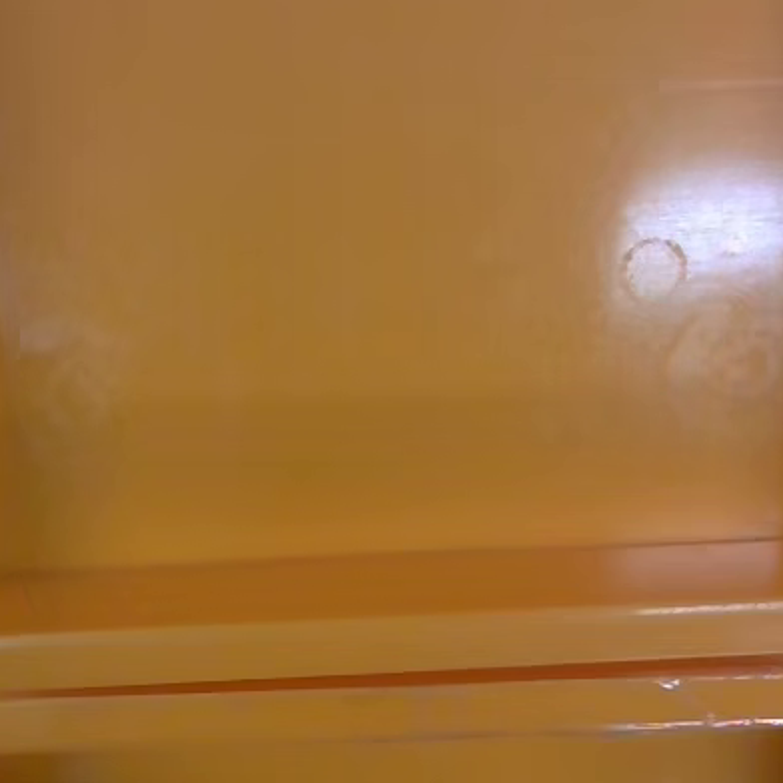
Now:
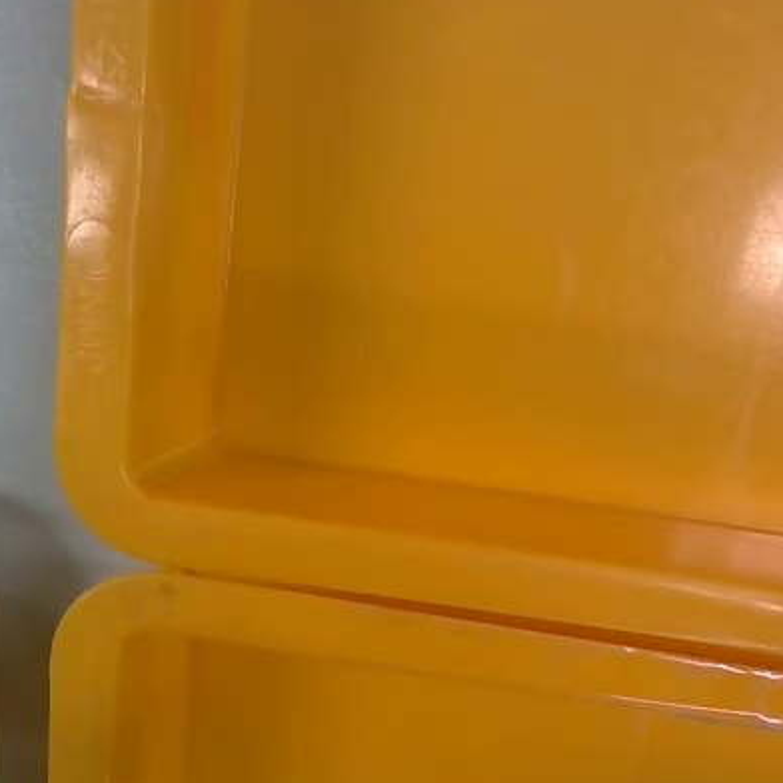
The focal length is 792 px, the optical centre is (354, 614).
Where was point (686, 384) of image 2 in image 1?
[357, 438]
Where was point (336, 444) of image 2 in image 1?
[67, 551]
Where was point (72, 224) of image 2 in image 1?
out of view
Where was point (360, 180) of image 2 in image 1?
[28, 323]
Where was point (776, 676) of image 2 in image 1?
[431, 689]
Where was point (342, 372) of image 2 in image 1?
[56, 488]
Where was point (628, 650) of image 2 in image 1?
[295, 692]
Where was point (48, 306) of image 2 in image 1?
out of view
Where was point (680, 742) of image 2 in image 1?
[449, 755]
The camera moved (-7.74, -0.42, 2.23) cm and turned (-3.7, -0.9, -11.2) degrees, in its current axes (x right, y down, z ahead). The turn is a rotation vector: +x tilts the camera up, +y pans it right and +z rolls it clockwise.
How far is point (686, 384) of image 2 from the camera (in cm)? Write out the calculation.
Match in image 1: (357, 438)
Lens distortion: small
With the camera's turn undone = (357, 438) rotated by (3.7, 0.9, 11.2) degrees = (409, 389)
Parallax in x = 409 − 686 = -277 px
Pixels from centre = 409 − 354 = 55 px
Depth = (focal length × move right − pixels from centre × move ahead) / parallax = (792 × (-7.74) − 55 × 2.23) / (-277) = (-6130.08 − 122.65) / (-277) = -6252.73 / (-277) = 22.6 cm
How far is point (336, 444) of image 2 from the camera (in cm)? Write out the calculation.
Match in image 1: (67, 551)
Lens distortion: small
With the camera's turn undone = (67, 551) rotated by (3.7, 0.9, 11.2) degrees = (101, 446)
Parallax in x = 101 − 336 = -235 px
Pixels from centre = 101 − 354 = -253 px
Depth = (focal length × move right − pixels from centre × move ahead) / parallax = (792 × (-7.74) − (-253) × 2.23) / (-235) = (-6130.08 − (-564.19)) / (-235) = -5565.89 / (-235) = 23.7 cm
